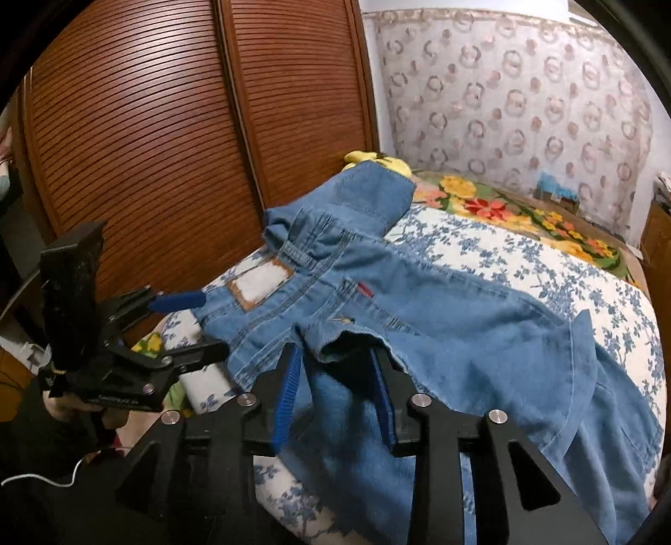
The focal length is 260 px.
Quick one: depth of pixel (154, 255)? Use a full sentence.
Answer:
The range from the camera to pixel (154, 255) is 64.6 centimeters.
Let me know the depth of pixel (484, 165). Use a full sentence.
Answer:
As far as I can tell, pixel (484, 165) is 151.6 centimeters from the camera.
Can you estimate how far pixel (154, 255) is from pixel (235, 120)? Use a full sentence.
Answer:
In the real scene, pixel (235, 120) and pixel (154, 255) are separated by 48.2 centimeters, point to point.
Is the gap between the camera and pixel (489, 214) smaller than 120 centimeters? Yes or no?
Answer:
yes
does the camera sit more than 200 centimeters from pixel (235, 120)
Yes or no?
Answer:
no
